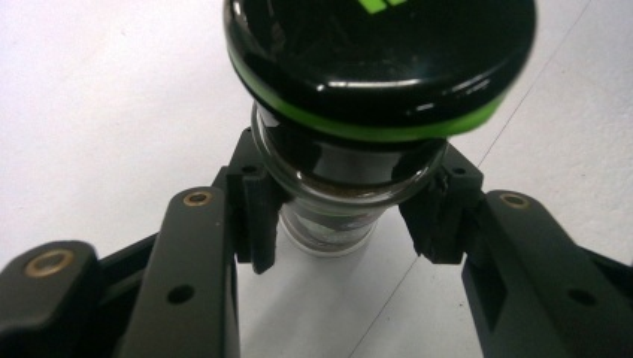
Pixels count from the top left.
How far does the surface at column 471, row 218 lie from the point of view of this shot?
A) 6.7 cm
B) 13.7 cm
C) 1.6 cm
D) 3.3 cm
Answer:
A
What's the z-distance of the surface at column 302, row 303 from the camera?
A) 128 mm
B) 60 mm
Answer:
A
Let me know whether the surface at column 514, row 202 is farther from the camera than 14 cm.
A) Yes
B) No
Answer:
B
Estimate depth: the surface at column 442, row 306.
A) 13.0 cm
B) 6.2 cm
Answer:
A
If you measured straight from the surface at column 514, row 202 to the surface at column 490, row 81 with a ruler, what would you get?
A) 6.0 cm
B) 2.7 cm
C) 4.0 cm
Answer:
C
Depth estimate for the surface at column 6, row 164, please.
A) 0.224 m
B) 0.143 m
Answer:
B
